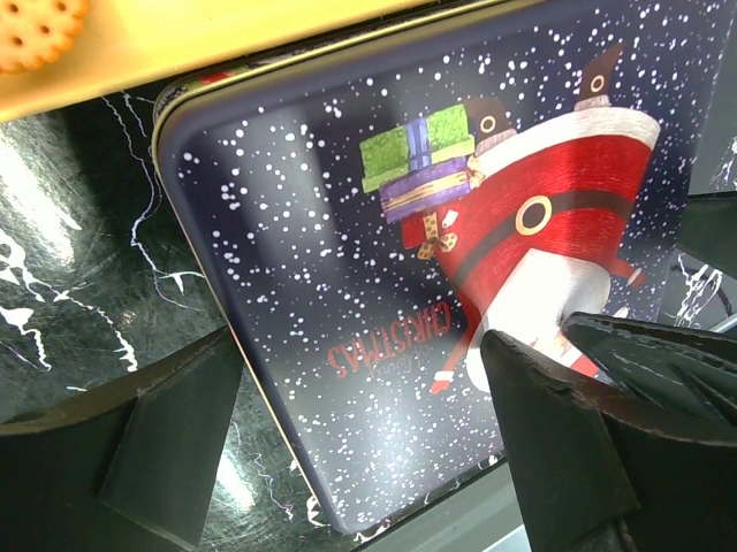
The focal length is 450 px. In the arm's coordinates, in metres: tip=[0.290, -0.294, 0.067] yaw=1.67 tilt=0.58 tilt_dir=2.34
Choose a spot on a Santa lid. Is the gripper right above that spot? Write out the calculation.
Santa lid: at (346, 253)
Going straight down, the gripper lands at: (364, 338)
Offset right in the picture ≈ -0.010 m
Offset up in the picture ≈ 0.039 m
Picture right, in the arm's axes = (cos(yaw), sin(yaw)) = (cos(1.67), sin(1.67)) = (-0.099, 0.995)
Picture up, in the arm's axes = (-sin(yaw), cos(yaw)) = (-0.995, -0.099)
Move = offset right * picture right + offset up * picture up = -0.010 * (-0.099, 0.995) + 0.039 * (-0.995, -0.099) = (-0.038, -0.014) m
New position = tip + move = (0.290, -0.294) + (-0.038, -0.014) = (0.252, -0.308) m
Distance to move = sqrt((-0.038)^2 + (-0.014)^2) = 0.040 m
Lined up (within 0.02 m)? 0.040 >= 0.02, so no
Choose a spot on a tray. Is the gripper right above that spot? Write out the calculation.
Tray: at (232, 35)
Going straight down, the gripper lands at: (364, 338)
Offset right in the picture ≈ -0.020 m
Offset up in the picture ≈ 0.088 m
Picture right, in the arm's axes = (cos(yaw), sin(yaw)) = (cos(1.67), sin(1.67)) = (-0.099, 0.995)
Picture up, in the arm's axes = (-sin(yaw), cos(yaw)) = (-0.995, -0.099)
Move = offset right * picture right + offset up * picture up = -0.020 * (-0.099, 0.995) + 0.088 * (-0.995, -0.099) = (-0.086, -0.029) m
New position = tip + move = (0.290, -0.294) + (-0.086, -0.029) = (0.204, -0.323) m
Distance to move = sqrt((-0.086)^2 + (-0.029)^2) = 0.091 m
Lined up (within 0.02 m)? 0.091 >= 0.02, so no
